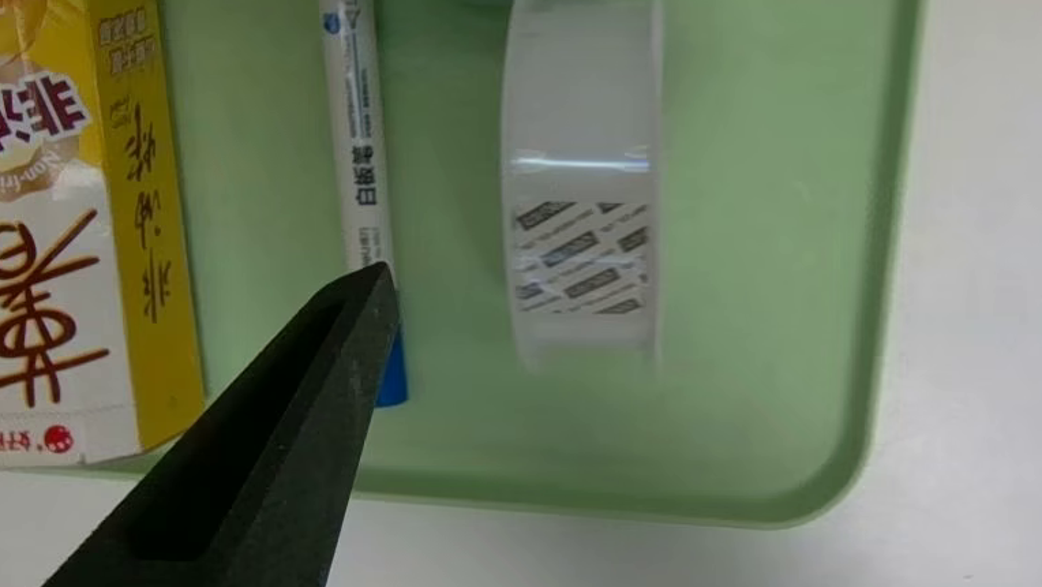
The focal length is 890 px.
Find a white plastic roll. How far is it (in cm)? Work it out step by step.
Position in the image: (583, 38)
Endpoints: (501, 169), (659, 169)
Apparent span = 659 - 501 = 158 px
Actual span ~ 3.6 cm
Depth = focal length * actual span / apparent span = 890 * 3.6 / 158 = 20.3 cm
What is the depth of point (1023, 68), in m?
0.295
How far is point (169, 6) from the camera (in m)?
0.284
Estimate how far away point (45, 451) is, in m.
0.244
